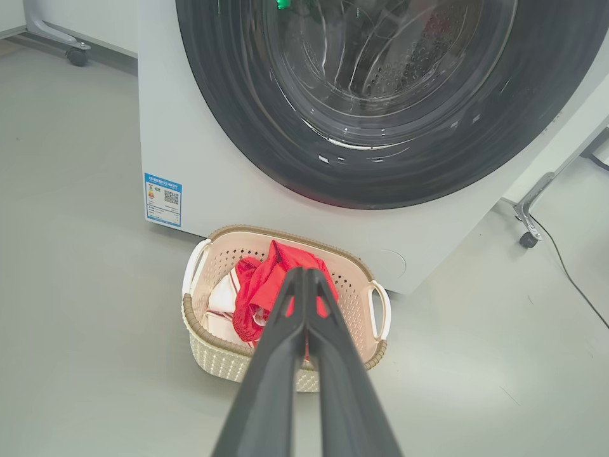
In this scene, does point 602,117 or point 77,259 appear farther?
point 602,117

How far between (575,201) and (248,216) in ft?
5.95

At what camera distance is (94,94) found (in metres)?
0.79

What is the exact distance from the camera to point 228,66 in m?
0.35

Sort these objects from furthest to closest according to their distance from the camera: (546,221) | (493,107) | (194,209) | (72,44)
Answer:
(546,221), (72,44), (194,209), (493,107)

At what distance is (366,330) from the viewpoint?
0.45m

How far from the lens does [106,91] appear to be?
2.672 ft

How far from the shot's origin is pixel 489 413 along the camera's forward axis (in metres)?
0.54

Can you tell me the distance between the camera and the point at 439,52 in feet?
1.24

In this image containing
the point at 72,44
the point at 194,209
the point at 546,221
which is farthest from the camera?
the point at 546,221

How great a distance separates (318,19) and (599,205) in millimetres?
2094

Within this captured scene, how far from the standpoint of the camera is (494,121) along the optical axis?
0.36 metres

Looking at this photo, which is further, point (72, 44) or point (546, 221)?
point (546, 221)

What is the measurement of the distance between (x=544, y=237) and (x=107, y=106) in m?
1.46

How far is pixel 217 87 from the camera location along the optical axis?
0.36 meters

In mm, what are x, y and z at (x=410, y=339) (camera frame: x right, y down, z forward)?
(200, 211, 590)

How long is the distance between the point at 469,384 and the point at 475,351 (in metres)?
0.08

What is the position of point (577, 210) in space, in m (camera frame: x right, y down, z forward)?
(1.321, -0.087, 1.479)

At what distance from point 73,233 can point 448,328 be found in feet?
2.38

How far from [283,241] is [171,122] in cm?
23.5

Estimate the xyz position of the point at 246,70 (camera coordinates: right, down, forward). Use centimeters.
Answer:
(-6.7, -18.5, 35.8)

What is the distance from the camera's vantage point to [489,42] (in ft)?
1.15

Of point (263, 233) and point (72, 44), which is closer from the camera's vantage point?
point (263, 233)
